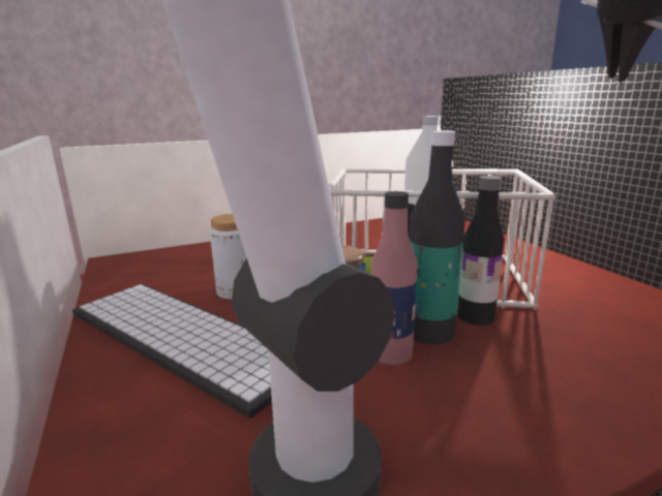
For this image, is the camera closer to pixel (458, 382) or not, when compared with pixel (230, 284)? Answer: Yes
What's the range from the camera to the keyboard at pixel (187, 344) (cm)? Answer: The camera is 61.5 cm from the keyboard at pixel (187, 344).
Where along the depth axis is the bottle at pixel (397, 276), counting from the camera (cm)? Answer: 54.7 cm from the camera.
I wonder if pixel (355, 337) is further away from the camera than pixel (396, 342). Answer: No
